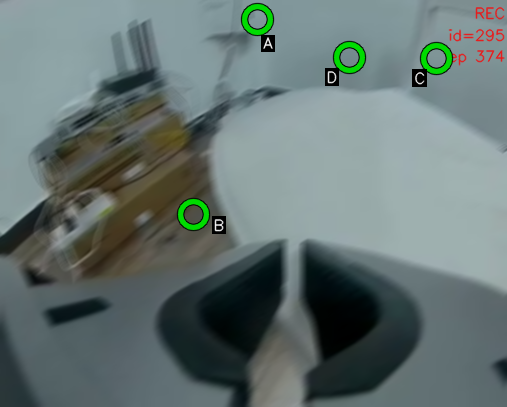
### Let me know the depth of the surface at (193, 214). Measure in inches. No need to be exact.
29

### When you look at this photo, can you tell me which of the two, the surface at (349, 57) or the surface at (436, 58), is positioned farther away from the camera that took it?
surface at (349, 57)

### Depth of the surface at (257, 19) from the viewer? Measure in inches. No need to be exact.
35

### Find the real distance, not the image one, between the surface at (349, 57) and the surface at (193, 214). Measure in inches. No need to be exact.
41

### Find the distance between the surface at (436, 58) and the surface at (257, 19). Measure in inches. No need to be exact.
41

